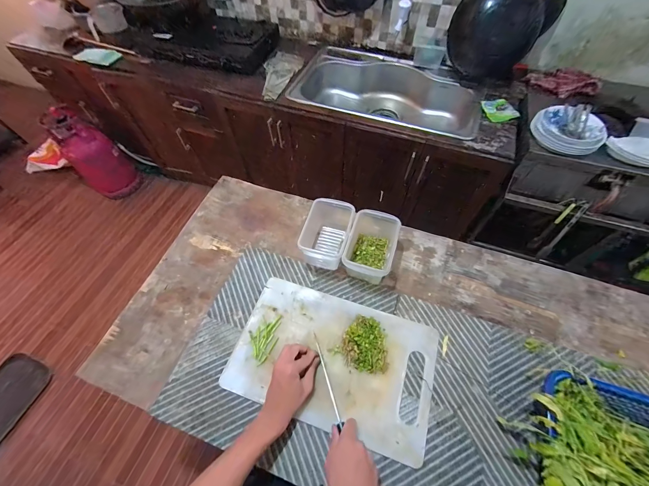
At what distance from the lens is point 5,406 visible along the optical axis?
52.62 inches

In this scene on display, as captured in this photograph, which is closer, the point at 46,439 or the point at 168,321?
the point at 168,321

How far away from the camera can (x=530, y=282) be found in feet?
2.155

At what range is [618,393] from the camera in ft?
1.573

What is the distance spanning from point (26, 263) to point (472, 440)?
252.1cm

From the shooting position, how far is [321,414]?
0.522m

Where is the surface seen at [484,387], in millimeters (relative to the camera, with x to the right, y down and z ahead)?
(310, 281, 537)

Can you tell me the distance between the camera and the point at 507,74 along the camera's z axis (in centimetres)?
117.7

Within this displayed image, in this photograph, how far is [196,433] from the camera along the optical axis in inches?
20.14

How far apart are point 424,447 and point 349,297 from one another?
30.5cm

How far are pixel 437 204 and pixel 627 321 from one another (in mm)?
757

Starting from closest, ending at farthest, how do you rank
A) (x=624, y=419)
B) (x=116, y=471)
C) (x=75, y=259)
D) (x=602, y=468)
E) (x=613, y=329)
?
(x=602, y=468) < (x=624, y=419) < (x=613, y=329) < (x=116, y=471) < (x=75, y=259)

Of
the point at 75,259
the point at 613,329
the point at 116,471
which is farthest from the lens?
the point at 75,259

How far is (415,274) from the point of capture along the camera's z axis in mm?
675

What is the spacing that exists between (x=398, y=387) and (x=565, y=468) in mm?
250

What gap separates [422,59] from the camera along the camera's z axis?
1.325 meters

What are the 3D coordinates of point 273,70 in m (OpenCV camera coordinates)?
(-0.250, -0.845, 1.352)

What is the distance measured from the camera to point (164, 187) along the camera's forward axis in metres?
2.051

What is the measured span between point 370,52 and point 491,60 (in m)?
0.585

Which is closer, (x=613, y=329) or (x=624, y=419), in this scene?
(x=624, y=419)

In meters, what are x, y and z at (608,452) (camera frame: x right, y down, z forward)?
(0.429, 0.316, 0.418)

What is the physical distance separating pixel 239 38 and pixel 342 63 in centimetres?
52.8
